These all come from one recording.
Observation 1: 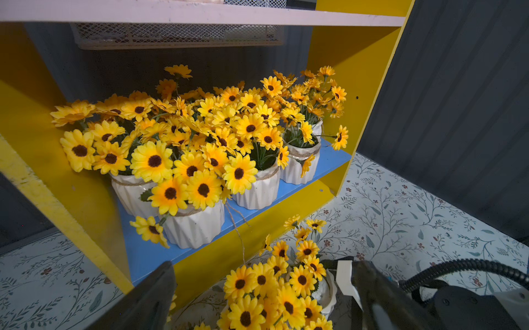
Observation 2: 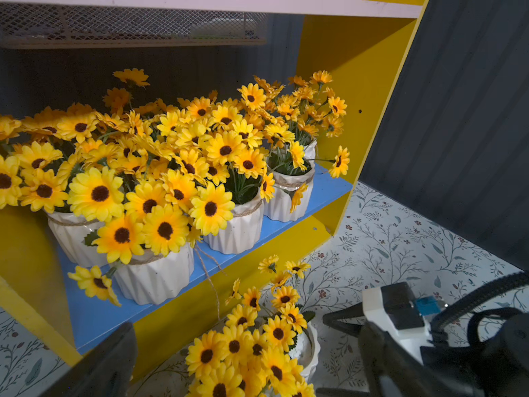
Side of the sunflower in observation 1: left.
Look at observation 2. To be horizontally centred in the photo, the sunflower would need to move right.
